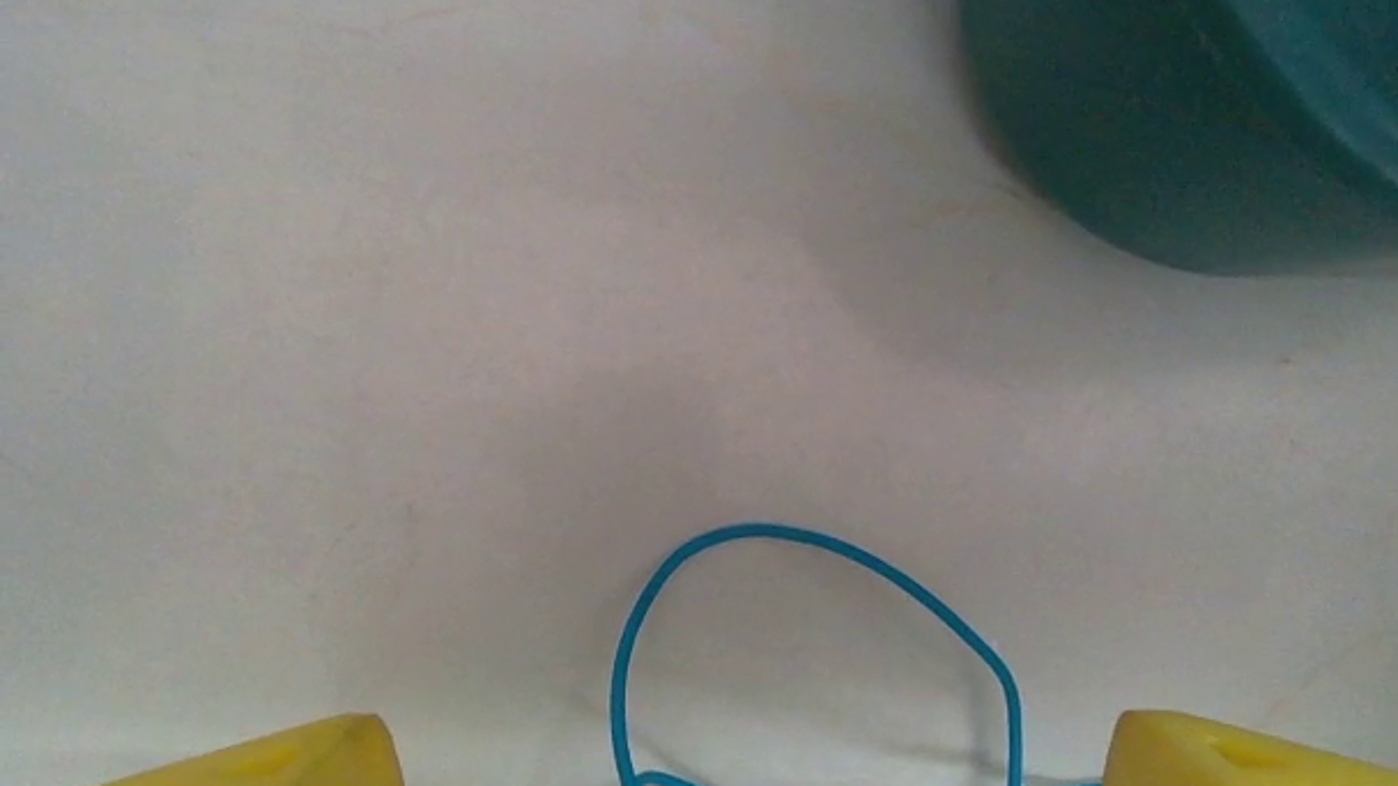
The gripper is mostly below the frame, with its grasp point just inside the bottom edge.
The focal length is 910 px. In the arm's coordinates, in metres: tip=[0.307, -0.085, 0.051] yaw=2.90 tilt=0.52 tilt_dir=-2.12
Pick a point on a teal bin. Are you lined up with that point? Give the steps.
Teal bin: pixel (1219, 60)
Where the gripper would land: (709, 682)
Gap right in the picture ≈ 0.036 m
Gap up in the picture ≈ 0.063 m
Picture right, in the arm's axes = (cos(yaw), sin(yaw)) = (cos(2.90), sin(2.90)) = (-0.971, 0.239)
Picture up, in the arm's axes = (-sin(yaw), cos(yaw)) = (-0.239, -0.971)
Move = gap right · picture right + gap up · picture up = 0.036 · (-0.971, 0.239) + 0.063 · (-0.239, -0.971) = (-0.050, -0.053) m
New position = tip + move = (0.307, -0.085) + (-0.050, -0.053) = (0.257, -0.138) m
Distance to move = √((-0.050)² + (-0.053)²) = 0.073 m
Lined up (within 0.02 m)? 0.073 ≥ 0.02, so no
